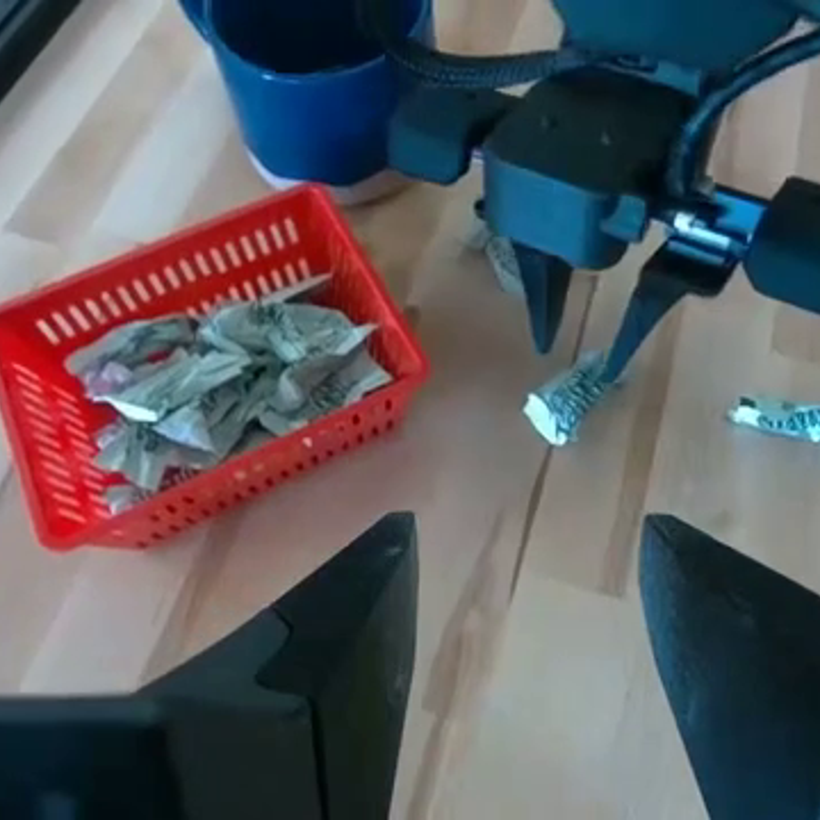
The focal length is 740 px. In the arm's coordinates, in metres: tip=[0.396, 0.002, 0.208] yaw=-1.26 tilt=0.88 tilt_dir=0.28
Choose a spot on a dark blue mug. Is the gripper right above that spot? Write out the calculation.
Dark blue mug: at (313, 80)
Spot straight below the gripper: (474, 730)
Offset right in the image ≈ -0.071 m
Offset up in the image ≈ 0.246 m
Image right, in the arm's axes = (cos(yaw), sin(yaw)) = (cos(-1.26), sin(-1.26)) = (0.306, -0.952)
Image up, in the arm's axes = (-sin(yaw), cos(yaw)) = (0.952, 0.306)
Move = offset right × image right + offset up × image up = -0.071 × (0.306, -0.952) + 0.246 × (0.952, 0.306) = (0.212, 0.143) m
Target = tip + move = (0.396, 0.002) + (0.212, 0.143) = (0.608, 0.145) m
Distance to move = √(0.212² + 0.143²) = 0.256 m
Lined up (within 0.02 m)? 0.256 ≥ 0.02, so no
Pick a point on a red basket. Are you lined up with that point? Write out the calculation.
Red basket: at (279, 242)
Spot straight below the gripper: (474, 730)
Offset right in the image ≈ -0.090 m
Offset up in the image ≈ 0.200 m
Image right, in the arm's axes = (cos(yaw), sin(yaw)) = (cos(-1.26), sin(-1.26)) = (0.306, -0.952)
Image up, in the arm's axes = (-sin(yaw), cos(yaw)) = (0.952, 0.306)
Move = offset right × image right + offset up × image up = -0.090 × (0.306, -0.952) + 0.200 × (0.952, 0.306) = (0.163, 0.147) m
Target = tip + move = (0.396, 0.002) + (0.163, 0.147) = (0.559, 0.149) m
Distance to move = √(0.163² + 0.147²) = 0.219 m
Lined up (within 0.02 m)? 0.219 ≥ 0.02, so no
